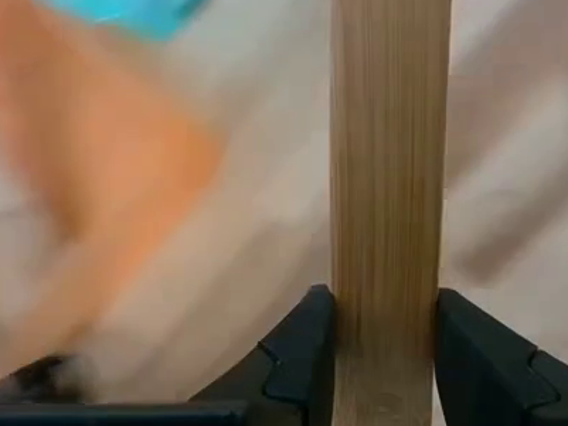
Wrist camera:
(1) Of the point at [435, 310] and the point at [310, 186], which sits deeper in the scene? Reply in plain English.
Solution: Between the point at [310, 186] and the point at [435, 310], the one that lies farther from the camera is the point at [310, 186].
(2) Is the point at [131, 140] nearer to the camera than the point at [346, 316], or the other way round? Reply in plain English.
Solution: Weighing the point at [346, 316] against the point at [131, 140] for camera distance, the nearer is the point at [346, 316].
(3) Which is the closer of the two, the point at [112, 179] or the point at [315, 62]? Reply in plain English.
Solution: In the depth comparison of the point at [112, 179] and the point at [315, 62], the closer one is the point at [315, 62].
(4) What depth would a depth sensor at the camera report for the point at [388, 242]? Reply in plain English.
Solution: Along the camera's viewing axis, the point at [388, 242] is 0.087m out.
